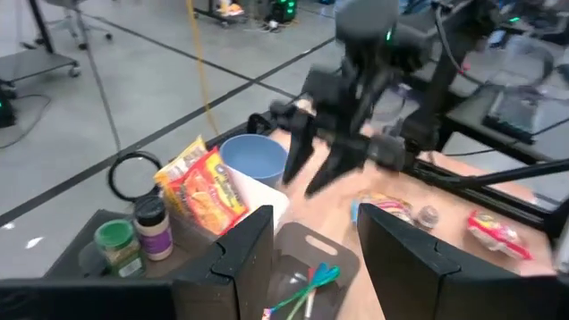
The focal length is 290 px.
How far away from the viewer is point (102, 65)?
2.74 meters

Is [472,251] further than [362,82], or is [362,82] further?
[472,251]

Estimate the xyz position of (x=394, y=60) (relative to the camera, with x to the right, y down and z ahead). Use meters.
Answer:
(0.134, -0.122, 0.352)

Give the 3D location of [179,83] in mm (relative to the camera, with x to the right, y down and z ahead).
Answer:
(-976, -710, 2699)

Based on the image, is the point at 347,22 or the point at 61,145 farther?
the point at 61,145

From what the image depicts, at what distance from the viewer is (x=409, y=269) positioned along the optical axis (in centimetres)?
6.9

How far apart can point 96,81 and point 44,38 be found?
56.8 centimetres

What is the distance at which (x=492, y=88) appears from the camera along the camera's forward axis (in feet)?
3.80

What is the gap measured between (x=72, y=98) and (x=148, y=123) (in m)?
0.68

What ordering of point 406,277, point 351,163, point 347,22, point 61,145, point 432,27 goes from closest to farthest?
point 406,277 < point 347,22 < point 351,163 < point 432,27 < point 61,145

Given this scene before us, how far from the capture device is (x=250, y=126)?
2.774 ft

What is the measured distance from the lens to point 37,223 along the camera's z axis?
55.49 inches

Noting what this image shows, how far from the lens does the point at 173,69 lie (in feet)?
9.53

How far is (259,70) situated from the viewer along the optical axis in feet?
10.43

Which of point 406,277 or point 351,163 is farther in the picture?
point 351,163

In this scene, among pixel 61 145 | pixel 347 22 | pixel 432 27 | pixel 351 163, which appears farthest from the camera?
pixel 61 145

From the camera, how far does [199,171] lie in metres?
0.50

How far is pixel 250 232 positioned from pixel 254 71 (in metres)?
3.22

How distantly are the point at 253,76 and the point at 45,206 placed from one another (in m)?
2.11

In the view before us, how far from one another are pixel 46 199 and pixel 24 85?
1.35 metres

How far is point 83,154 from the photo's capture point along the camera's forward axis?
1.81 metres

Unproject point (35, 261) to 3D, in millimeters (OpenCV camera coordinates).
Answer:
(-1104, 450, 1275)

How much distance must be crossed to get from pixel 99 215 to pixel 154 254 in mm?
607
